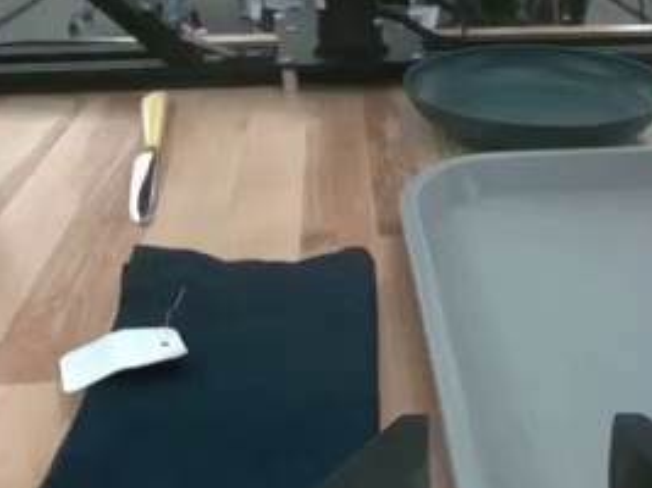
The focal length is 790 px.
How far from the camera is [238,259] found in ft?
1.359

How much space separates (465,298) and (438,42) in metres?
0.388

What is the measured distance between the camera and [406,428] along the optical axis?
0.099m

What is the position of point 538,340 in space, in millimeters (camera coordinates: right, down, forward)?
(96, 44, 348)

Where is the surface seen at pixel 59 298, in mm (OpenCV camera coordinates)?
(-129, 28, 414)

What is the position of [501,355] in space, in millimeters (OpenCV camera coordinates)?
(78, 49, 341)

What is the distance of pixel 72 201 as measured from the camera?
1.702 feet

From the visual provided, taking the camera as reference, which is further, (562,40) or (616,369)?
(562,40)

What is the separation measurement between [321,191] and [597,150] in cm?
17.5

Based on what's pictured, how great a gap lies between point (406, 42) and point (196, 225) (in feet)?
1.083

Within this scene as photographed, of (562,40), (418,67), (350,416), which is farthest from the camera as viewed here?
(562,40)

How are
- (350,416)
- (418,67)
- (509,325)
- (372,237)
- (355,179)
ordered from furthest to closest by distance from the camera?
(418,67) → (355,179) → (372,237) → (509,325) → (350,416)

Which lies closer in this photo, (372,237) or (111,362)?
(111,362)

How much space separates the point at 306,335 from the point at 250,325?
1.06 inches

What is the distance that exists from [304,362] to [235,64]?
16.61 inches

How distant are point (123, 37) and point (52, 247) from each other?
34.6cm

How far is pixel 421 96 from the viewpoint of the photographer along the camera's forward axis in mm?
589

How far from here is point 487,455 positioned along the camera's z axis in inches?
11.13

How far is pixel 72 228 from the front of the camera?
19.17 inches

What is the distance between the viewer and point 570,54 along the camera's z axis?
64.5 cm

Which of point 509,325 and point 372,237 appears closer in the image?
point 509,325

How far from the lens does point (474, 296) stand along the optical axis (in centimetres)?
38.3

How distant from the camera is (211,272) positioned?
39.7 centimetres
